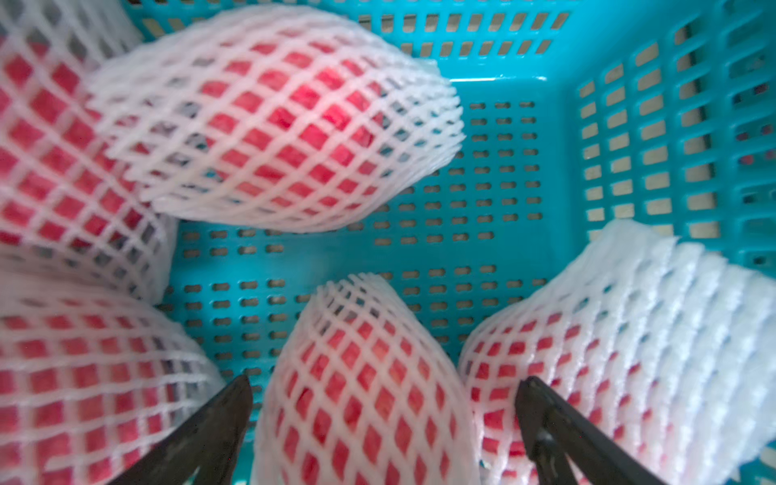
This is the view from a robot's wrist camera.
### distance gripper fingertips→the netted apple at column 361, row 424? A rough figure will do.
approx. 0.02 m

